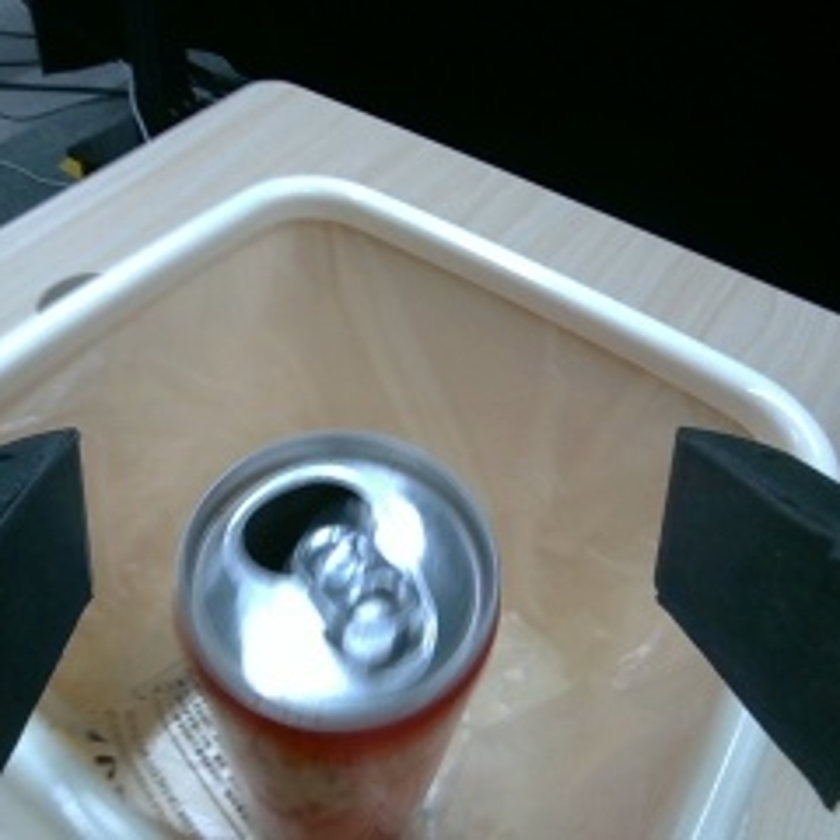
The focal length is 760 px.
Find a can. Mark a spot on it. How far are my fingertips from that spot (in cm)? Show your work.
Where the fingertips would meet: at (383, 470), depth ~ 11.4 cm
Can: at (337, 603), depth ~ 12.7 cm
Forward = object depth - fingertip depth = 12.7 - 11.4 = 1.3 cm
Right of the fingertips ~ -0.6 cm
Down from the fingertips ~ 2.3 cm
Total distance = sqrt(forward**2 + right**2 + down**2) = sqrt(1.3**2 + (-0.6)**2 + 2.3**2) = 2.7 cm
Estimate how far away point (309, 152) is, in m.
0.482
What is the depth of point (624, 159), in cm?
95.1
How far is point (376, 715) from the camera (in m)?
0.116
